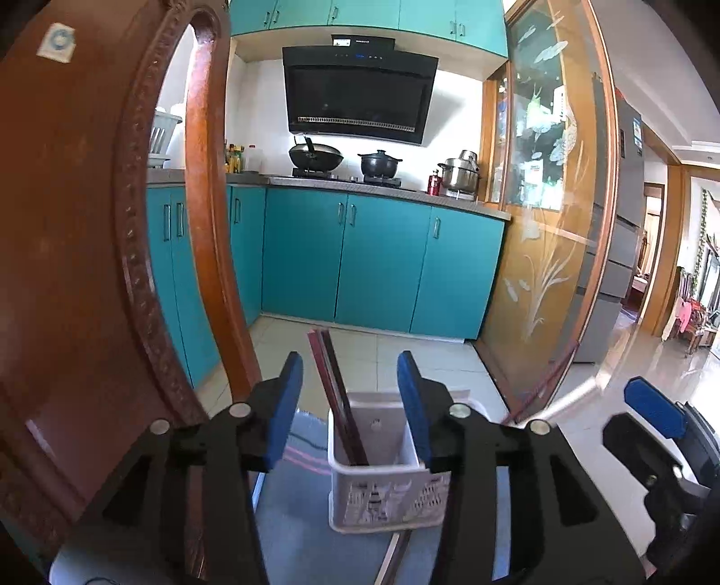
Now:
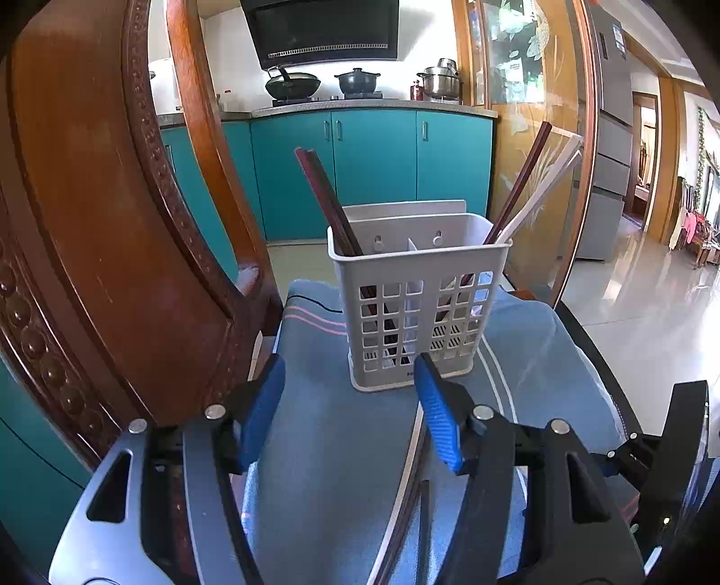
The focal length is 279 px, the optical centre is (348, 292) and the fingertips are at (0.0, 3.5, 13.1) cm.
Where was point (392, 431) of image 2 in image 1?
[360, 570]
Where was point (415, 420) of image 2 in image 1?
[382, 562]
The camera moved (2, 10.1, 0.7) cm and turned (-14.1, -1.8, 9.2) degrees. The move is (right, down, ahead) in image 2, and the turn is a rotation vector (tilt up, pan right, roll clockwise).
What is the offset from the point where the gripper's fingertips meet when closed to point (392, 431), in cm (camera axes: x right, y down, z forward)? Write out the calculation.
In image 1: (360, 570)
Lens distortion: too large to triangulate
Depth ~ 22.5 cm
Right of the camera ~ 3.9 cm
Down from the camera ~ 12.5 cm
From the fingertips = (right, down, depth) - fingertips = (3.9, 12.5, 22.5) - (0.0, 3.5, 13.1) = (3.9, 9.0, 9.4) cm
Is that point where the fingertips would close? no
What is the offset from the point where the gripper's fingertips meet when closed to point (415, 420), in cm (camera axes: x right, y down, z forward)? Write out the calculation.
In image 1: (382, 562)
Lens distortion: too large to triangulate
Depth ~ 23.2 cm
Right of the camera ~ 6.1 cm
Down from the camera ~ 11.8 cm
From the fingertips = (right, down, depth) - fingertips = (6.1, 11.8, 23.2) - (0.0, 3.5, 13.1) = (6.1, 8.3, 10.1) cm
Is that point where the fingertips would close? no
